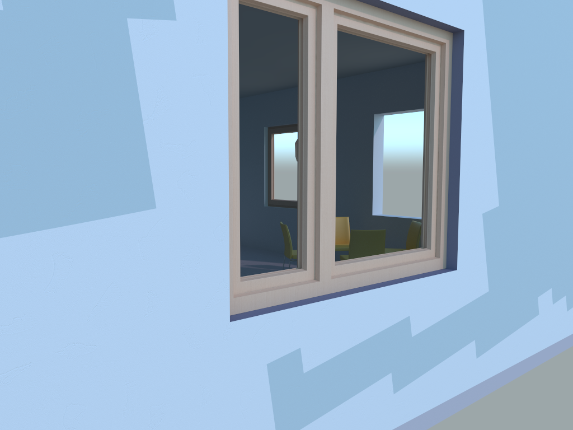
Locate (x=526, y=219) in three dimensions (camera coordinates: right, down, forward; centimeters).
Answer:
(154, 3, 320)

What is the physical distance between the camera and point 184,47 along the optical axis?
61.2 inches

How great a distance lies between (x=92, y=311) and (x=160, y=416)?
1.41 feet

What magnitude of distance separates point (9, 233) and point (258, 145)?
6.87 m

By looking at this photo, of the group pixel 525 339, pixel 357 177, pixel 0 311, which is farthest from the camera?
pixel 357 177

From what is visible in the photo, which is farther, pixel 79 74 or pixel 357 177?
pixel 357 177

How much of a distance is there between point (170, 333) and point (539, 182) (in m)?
2.72

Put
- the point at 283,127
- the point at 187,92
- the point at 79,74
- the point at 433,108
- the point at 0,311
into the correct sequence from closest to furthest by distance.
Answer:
the point at 0,311, the point at 79,74, the point at 187,92, the point at 433,108, the point at 283,127

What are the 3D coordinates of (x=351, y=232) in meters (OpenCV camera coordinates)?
(0.63, 0.17, 4.78)

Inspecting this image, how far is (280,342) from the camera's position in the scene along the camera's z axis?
6.21 ft

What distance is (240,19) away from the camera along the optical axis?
13.4 ft

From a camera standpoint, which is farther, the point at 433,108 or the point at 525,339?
the point at 525,339

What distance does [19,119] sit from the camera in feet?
4.16

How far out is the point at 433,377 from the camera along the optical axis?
261 cm

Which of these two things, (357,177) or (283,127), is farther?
(283,127)

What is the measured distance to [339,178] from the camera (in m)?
6.70

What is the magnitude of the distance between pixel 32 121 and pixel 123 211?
341 millimetres

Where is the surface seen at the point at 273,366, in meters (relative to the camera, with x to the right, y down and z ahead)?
(-0.05, 0.57, 1.88)

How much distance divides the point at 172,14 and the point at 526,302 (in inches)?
113

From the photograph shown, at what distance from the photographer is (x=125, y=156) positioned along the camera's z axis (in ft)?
4.77

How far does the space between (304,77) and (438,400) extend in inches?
72.0

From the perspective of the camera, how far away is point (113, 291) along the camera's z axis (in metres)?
1.46

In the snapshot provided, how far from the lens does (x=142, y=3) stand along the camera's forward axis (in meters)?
1.46
